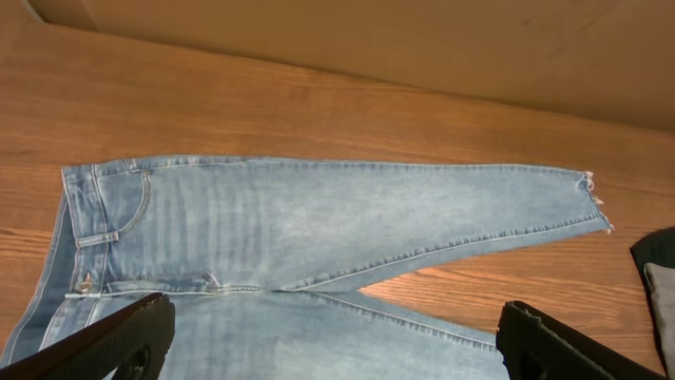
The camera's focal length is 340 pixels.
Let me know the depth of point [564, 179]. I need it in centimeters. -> 68.2
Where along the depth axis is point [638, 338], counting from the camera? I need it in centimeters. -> 57.2
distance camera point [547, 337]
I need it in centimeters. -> 7.4
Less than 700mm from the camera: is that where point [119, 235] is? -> yes
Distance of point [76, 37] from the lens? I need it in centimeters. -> 60.6
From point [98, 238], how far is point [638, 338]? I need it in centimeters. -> 86.7
